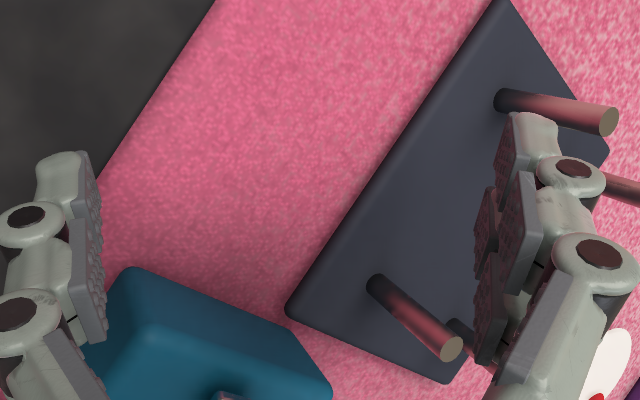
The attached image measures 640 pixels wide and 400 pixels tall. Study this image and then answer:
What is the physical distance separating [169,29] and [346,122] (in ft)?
0.273

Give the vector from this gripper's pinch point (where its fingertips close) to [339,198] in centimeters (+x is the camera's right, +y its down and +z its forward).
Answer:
(1.6, 0.7, 7.7)

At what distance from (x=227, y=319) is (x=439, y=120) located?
0.422ft

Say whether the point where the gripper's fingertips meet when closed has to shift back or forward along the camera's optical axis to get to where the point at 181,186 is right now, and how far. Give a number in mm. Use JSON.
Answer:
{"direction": "forward", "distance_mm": 40}

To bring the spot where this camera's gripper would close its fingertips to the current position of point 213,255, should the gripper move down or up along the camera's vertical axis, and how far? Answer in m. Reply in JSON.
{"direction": "down", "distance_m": 0.031}

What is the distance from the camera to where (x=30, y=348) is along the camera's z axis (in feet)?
0.274

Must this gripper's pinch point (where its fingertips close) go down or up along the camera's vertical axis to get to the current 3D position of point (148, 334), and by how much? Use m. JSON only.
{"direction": "down", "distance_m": 0.049}

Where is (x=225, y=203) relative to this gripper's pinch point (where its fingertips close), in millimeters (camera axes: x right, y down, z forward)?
(-32, 9, 51)

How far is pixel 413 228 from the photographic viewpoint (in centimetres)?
23.6

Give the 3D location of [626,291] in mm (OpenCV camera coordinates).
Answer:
(53, 16, 83)

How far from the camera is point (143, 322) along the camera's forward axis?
0.492ft

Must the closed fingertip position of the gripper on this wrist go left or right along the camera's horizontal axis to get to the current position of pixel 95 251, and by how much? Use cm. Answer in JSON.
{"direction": "left", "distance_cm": 4.6}

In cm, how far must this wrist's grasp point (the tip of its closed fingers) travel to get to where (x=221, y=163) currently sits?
5.5

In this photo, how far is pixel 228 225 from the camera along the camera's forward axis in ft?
0.657

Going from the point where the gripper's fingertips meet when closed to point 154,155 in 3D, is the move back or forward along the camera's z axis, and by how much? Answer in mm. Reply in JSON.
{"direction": "forward", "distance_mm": 31}

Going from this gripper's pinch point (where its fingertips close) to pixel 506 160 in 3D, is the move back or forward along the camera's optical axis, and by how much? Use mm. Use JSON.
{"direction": "back", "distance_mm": 21}

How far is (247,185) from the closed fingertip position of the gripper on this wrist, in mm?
58

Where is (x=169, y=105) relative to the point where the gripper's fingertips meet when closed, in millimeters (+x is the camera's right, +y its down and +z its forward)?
(-48, -27, 28)

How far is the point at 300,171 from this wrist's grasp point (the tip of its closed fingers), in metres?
0.062

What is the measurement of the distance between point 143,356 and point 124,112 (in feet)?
0.262
